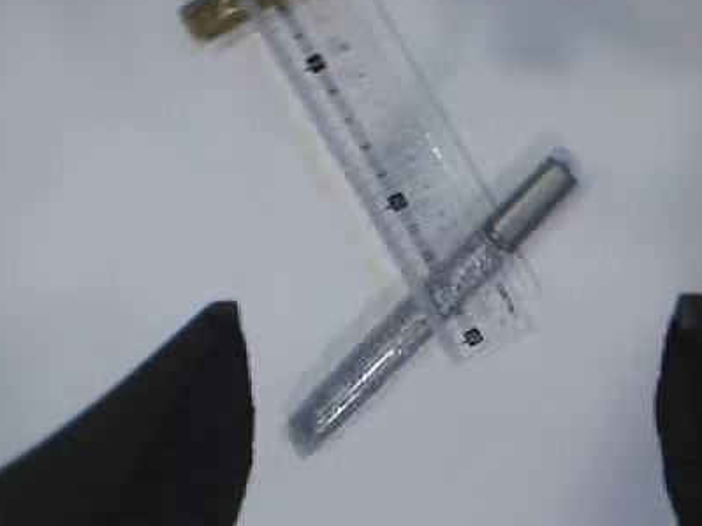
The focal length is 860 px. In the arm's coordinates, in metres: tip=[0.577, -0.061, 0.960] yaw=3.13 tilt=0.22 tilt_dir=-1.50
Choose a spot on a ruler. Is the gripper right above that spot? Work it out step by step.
Ruler: at (373, 111)
Going straight down, the gripper lands at: (452, 113)
Error right in the image ≈ -0.026 m
Error up in the image ≈ 0.001 m
Image right, in the arm's axes = (cos(yaw), sin(yaw)) = (cos(3.13), sin(3.13)) = (-1.000, 0.012)
Image up, in the arm's axes = (-sin(yaw), cos(yaw)) = (-0.012, -1.000)
Move = error right · image right + error up · image up = -0.026 · (-1.000, 0.012) + 0.001 · (-0.012, -1.000) = (0.026, -0.001) m
Target = tip + move = (0.577, -0.061) + (0.026, -0.001) = (0.603, -0.062) m
Distance to move = √(0.026² + (-0.001)²) = 0.026 m
Lined up (within 0.02 m)? 0.026 ≥ 0.02, so no
